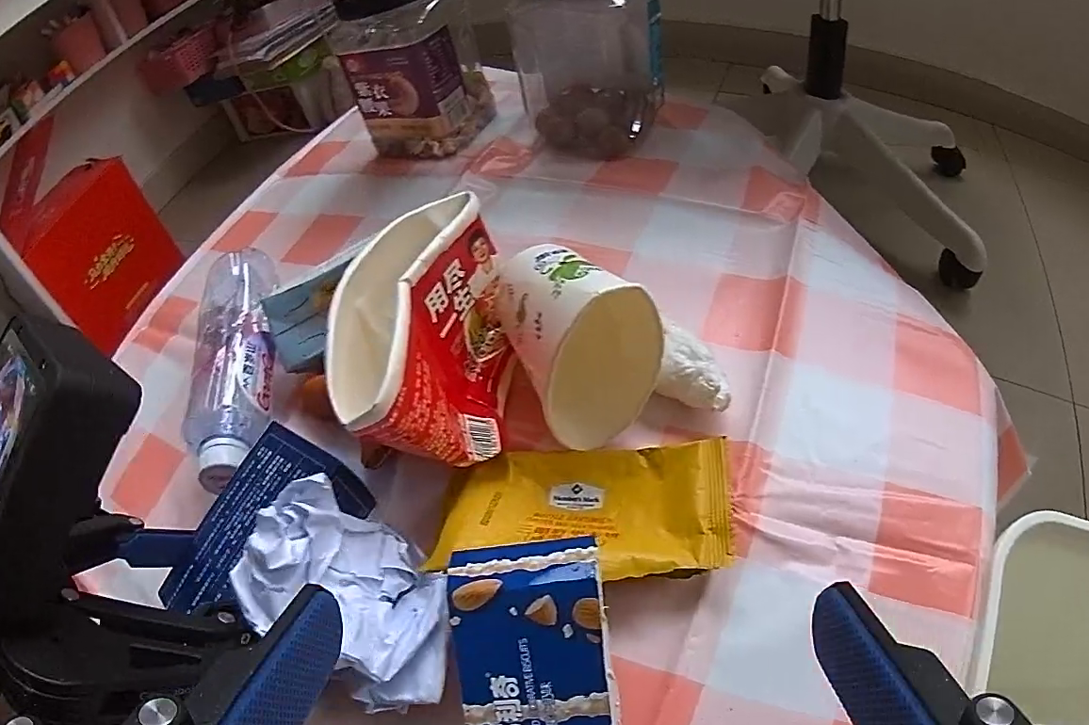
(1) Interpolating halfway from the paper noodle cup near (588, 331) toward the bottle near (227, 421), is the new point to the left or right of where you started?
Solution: left
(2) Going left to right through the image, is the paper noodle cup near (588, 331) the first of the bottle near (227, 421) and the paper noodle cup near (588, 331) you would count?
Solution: no
